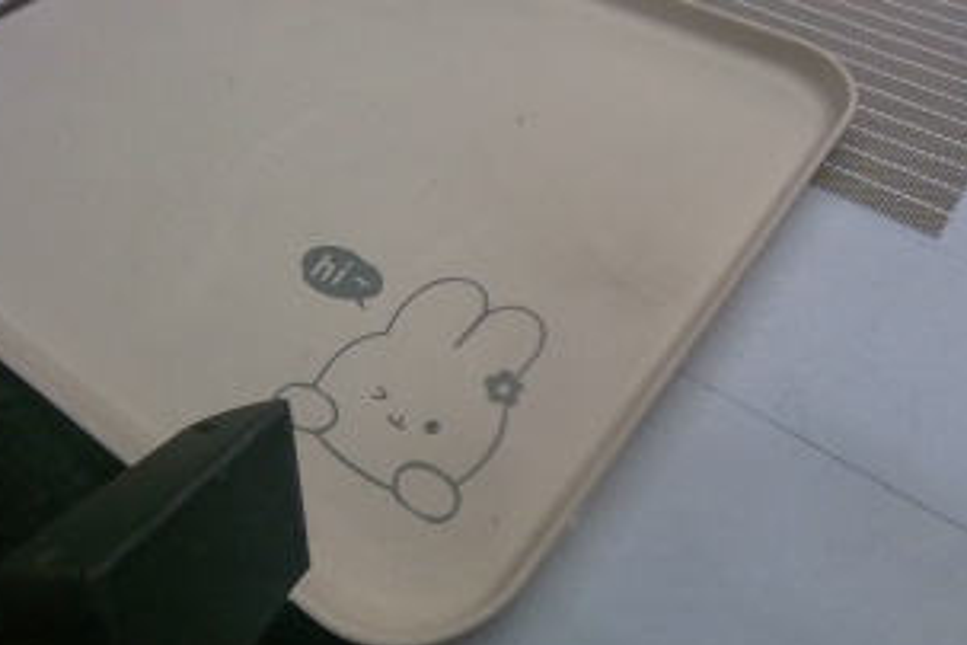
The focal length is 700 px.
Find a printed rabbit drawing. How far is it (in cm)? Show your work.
Location: (410, 397)
Edges: (355, 468), (484, 289)
Size in pixels = sqrt((484 - 355)^2 + (468 - 289)^2) = 221 px
Actual size ≈ 6.9 cm
Distance from the camera = focal length * actual size / size in pixels = 700 * 6.9 / 221 = 21.9 cm
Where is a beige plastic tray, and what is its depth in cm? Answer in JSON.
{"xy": [400, 212], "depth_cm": 24.4}
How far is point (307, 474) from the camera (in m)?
0.193
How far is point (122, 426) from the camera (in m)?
0.201
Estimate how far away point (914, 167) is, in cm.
25.4
